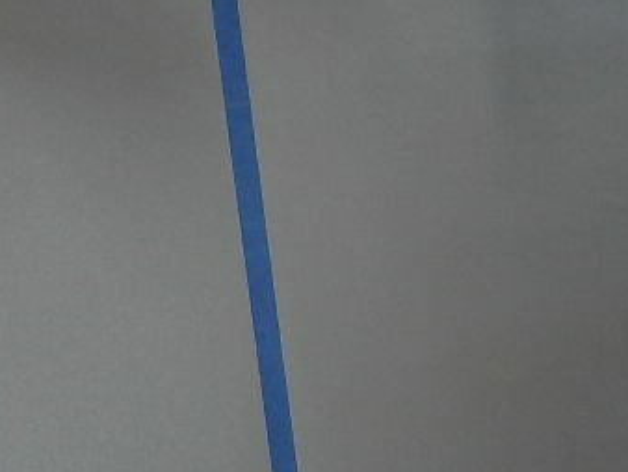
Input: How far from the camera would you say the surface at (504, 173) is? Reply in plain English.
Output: Looks like 34.0 centimeters.
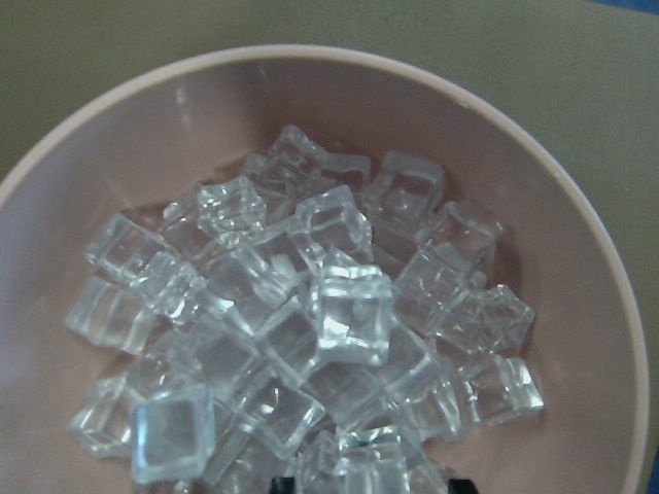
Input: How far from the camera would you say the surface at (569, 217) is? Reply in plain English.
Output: Looks like 13.3 centimeters.
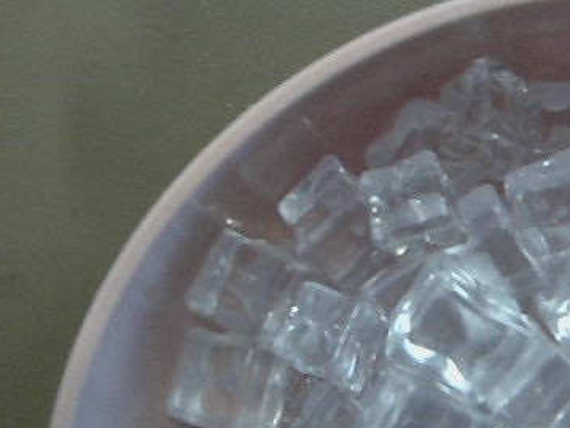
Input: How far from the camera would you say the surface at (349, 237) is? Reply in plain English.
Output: Looks like 17.2 centimeters.
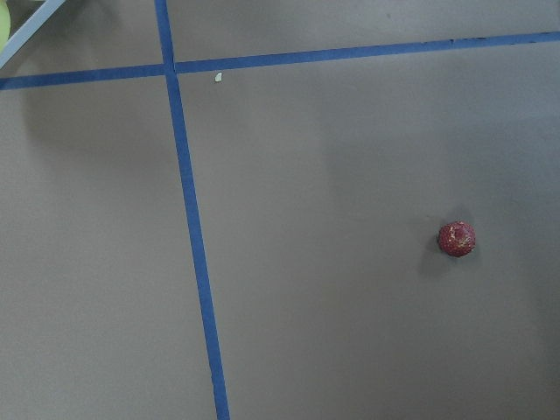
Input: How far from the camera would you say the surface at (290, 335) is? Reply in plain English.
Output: Looks like 33.9 centimeters.
